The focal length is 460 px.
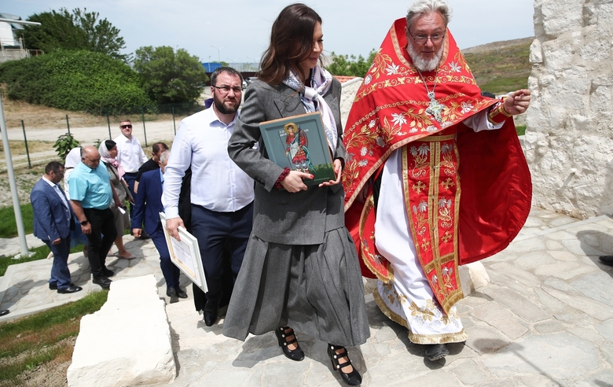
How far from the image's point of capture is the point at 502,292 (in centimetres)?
362

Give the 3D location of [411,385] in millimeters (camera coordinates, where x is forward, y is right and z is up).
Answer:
(2557, 581, -1064)

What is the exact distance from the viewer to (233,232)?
3.35 metres

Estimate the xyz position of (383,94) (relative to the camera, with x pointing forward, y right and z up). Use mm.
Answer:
(2854, 478, 610)

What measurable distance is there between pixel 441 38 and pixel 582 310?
2198 mm

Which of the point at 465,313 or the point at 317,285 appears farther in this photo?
the point at 465,313

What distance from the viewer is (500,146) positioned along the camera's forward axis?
3051 millimetres

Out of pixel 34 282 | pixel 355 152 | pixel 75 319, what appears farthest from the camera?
pixel 34 282

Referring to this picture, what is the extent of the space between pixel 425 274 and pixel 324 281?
73 centimetres

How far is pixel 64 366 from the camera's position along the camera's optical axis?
10.6 ft

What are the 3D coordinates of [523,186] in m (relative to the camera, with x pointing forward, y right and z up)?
(3.01, 1.42, 0.04)

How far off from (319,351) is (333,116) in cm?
148

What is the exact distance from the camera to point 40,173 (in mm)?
14938

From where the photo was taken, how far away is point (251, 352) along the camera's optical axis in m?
2.98

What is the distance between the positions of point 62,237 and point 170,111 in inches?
916

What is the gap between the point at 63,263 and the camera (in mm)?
5926

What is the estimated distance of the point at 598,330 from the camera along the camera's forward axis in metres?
3.02

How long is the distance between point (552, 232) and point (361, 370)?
3.36 metres

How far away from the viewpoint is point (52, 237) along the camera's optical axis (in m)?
5.65

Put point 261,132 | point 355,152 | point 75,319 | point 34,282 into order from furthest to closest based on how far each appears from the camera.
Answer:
point 34,282
point 75,319
point 355,152
point 261,132

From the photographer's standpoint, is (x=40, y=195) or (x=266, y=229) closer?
(x=266, y=229)

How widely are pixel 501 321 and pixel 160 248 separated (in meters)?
3.37

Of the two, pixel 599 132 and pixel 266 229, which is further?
pixel 599 132
